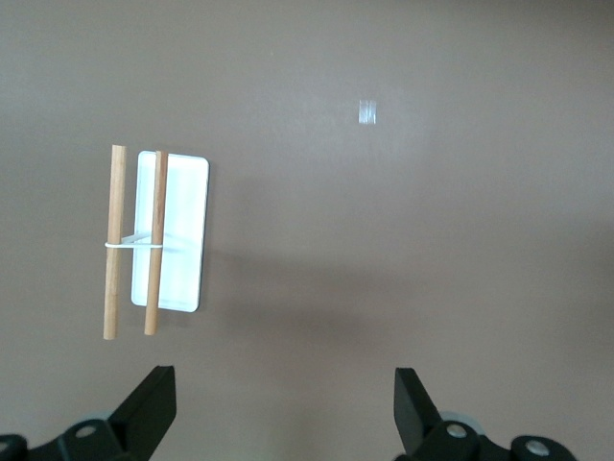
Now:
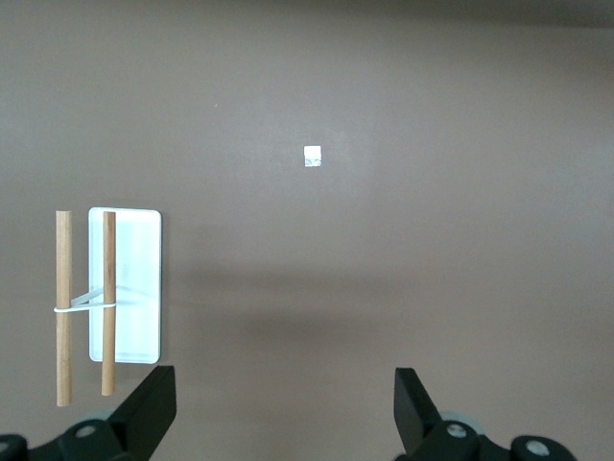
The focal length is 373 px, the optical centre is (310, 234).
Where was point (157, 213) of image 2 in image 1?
[206, 161]
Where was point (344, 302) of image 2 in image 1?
[388, 266]
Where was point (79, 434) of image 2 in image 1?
on the gripper
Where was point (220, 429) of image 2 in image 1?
[252, 382]
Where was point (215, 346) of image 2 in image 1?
[253, 300]
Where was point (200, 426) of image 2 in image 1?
[233, 377]
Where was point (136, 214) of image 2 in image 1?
[186, 160]
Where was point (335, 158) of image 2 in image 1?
[390, 116]
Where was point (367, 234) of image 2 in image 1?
[418, 198]
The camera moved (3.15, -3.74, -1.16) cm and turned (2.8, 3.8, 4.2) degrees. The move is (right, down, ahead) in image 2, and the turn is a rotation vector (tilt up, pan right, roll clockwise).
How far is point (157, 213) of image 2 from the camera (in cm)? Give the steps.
Same point in image 1: (206, 161)
Lens distortion: small
Corrected for the turn = (206, 161) rotated by (-2.8, -3.8, -4.2) degrees = (175, 187)
Parallax in y = 187 - 213 = -26 px
Pixels from centre = 187 - 234 = -47 px
Depth = (focal length × move down - pixels from centre × move ahead) / parallax = (373 × (-3.74) - (-47) × (-1.16)) / (-26) = (-1395.02 - 54.52) / (-26) = -1449.54 / (-26) = 55.8 cm
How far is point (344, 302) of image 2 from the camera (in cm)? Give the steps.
Same point in image 1: (388, 266)
Lens distortion: small
Corrected for the turn = (388, 266) rotated by (-2.8, -3.8, -4.2) degrees = (366, 279)
Parallax in y = 279 - 302 = -23 px
Pixels from centre = 279 - 234 = 45 px
Depth = (focal length × move down - pixels from centre × move ahead) / parallax = (373 × (-3.74) - 45 × (-1.16)) / (-23) = (-1395.02 - (-52.2)) / (-23) = -1342.82 / (-23) = 58.4 cm
